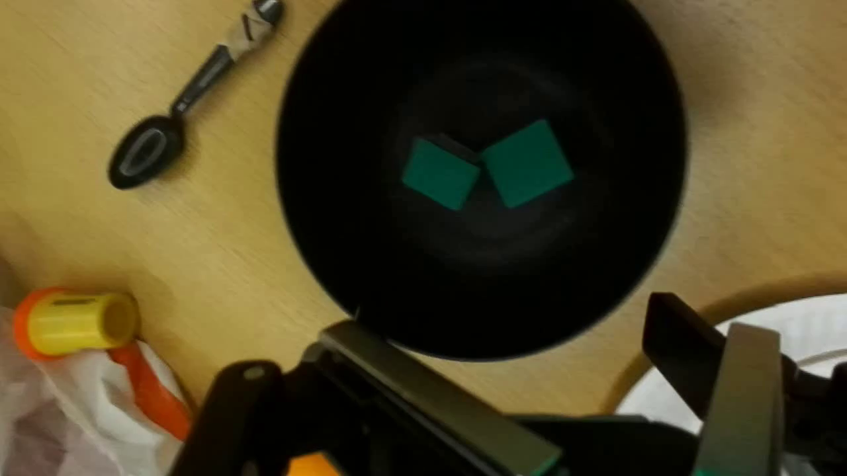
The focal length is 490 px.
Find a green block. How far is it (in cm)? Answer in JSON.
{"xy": [440, 173], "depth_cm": 23.2}
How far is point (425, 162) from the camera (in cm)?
23.2
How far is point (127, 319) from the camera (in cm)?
34.1
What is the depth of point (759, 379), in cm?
9.9
